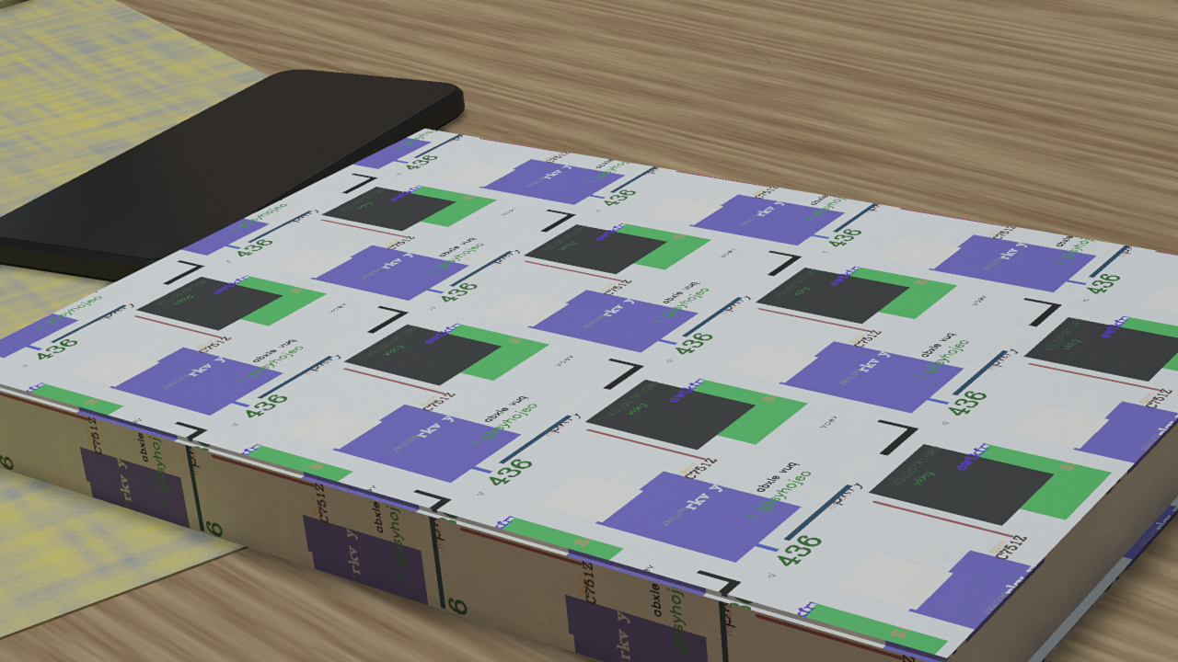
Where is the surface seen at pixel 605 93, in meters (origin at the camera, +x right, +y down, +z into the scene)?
(0.005, -0.075, 0.705)

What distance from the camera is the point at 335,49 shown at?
0.77 metres

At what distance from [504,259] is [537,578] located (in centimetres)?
13.5

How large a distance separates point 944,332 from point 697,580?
0.11 meters

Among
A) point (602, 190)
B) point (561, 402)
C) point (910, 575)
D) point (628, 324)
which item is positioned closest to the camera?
point (910, 575)

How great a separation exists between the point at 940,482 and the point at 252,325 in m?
0.17

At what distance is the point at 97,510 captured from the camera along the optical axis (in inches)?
18.75

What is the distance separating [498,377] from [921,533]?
110mm

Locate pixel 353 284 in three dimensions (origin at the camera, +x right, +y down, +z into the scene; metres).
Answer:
(-0.055, -0.011, 0.522)

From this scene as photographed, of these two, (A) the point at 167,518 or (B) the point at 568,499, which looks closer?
(B) the point at 568,499

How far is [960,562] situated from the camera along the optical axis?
38.6 centimetres

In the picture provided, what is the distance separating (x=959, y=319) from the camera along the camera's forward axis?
47.6cm

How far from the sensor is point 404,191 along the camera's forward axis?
0.58 m

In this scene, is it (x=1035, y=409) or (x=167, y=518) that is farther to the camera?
(x=167, y=518)

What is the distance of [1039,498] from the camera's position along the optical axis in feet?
1.32

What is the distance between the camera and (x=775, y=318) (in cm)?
48.5

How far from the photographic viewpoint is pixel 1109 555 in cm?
41.7

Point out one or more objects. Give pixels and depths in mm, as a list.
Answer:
- phone [218,169]: 643 mm
